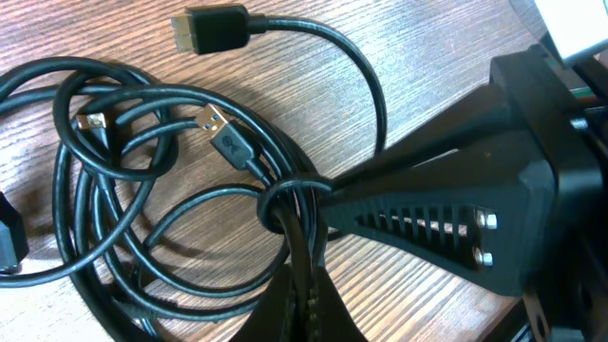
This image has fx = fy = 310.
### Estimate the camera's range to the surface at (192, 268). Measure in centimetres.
Maybe 18 cm.

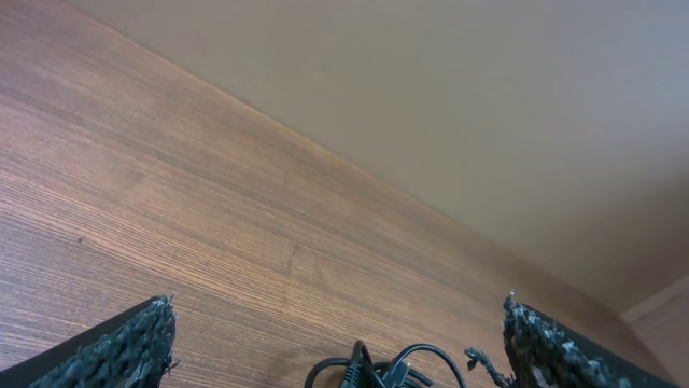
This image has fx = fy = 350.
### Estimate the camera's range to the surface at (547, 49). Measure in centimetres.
Maybe 55 cm.

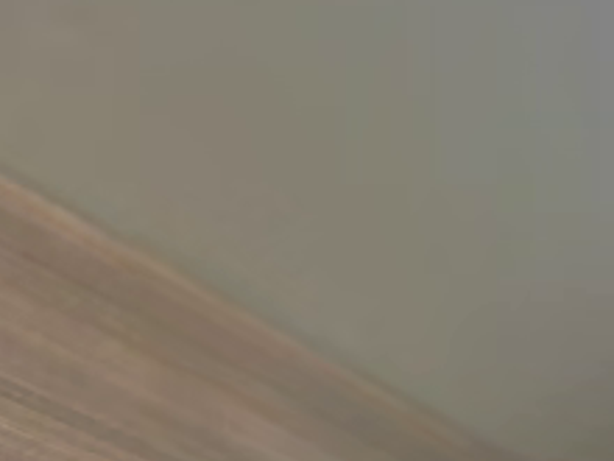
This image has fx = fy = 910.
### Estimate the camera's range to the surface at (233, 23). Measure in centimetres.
Maybe 58 cm.

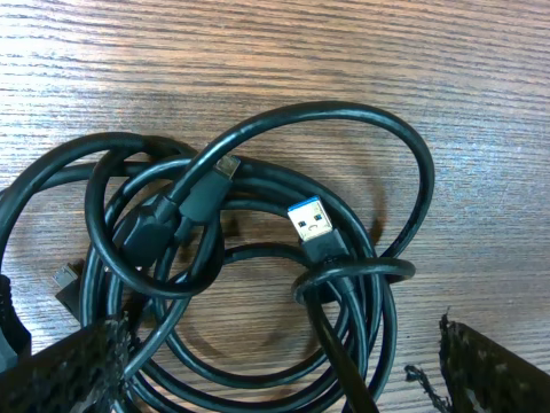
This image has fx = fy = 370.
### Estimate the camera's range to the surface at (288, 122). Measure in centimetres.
Maybe 11 cm.

